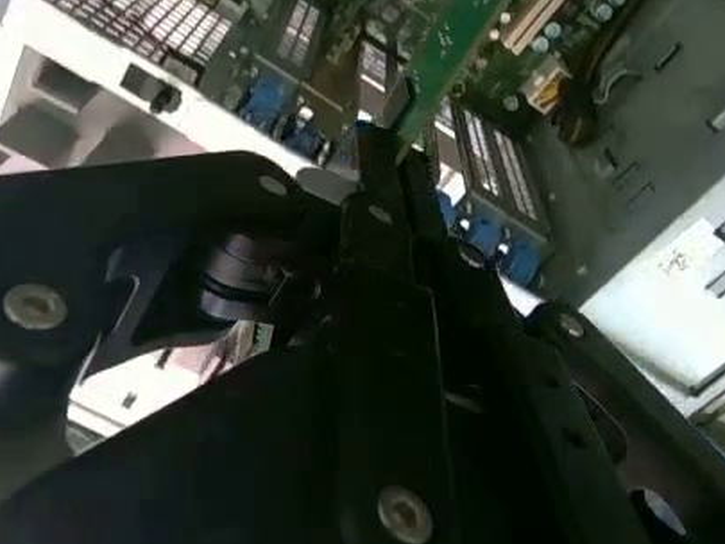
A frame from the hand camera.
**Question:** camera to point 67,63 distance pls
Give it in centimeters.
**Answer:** 21.7 cm

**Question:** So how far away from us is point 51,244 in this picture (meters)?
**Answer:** 0.082 m

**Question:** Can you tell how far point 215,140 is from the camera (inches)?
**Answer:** 9.1 in

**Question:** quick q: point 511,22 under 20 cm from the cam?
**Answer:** Nope

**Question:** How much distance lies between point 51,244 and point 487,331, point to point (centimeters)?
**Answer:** 6.1 cm

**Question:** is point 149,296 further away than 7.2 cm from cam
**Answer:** Yep

